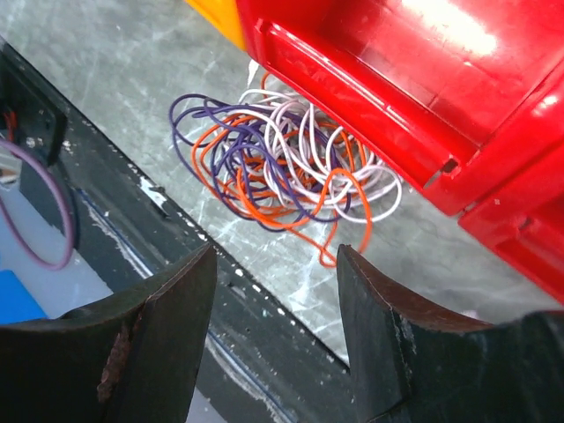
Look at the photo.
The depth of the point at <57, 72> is 30.0 cm.
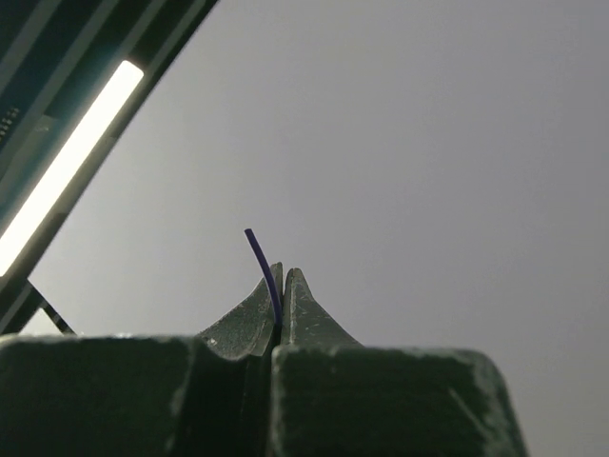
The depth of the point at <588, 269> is 48.0 cm.
